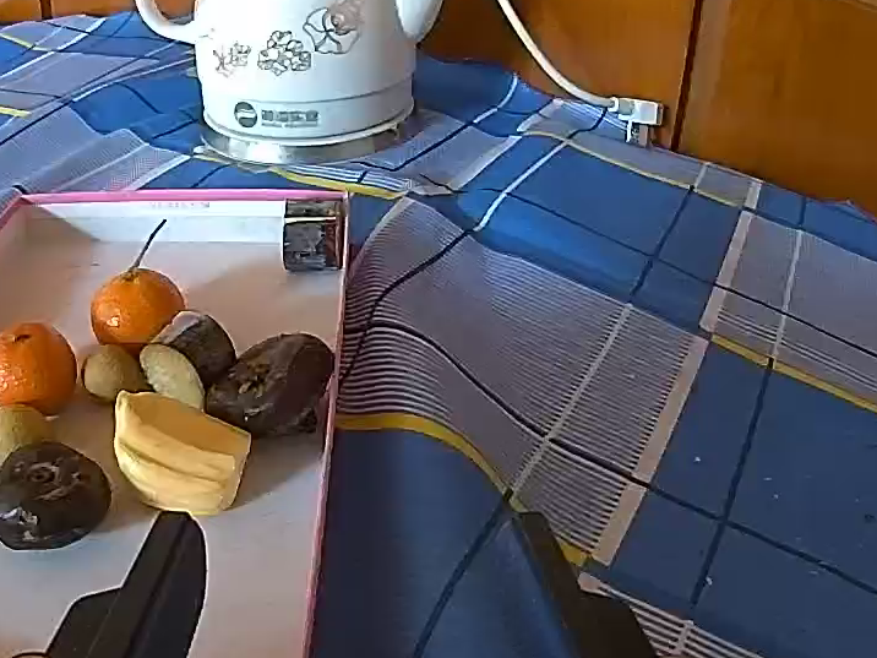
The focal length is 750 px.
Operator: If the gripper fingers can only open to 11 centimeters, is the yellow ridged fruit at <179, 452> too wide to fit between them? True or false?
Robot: false
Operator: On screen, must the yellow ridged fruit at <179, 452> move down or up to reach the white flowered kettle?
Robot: up
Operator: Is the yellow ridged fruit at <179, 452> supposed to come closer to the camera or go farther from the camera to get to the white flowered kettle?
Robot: farther
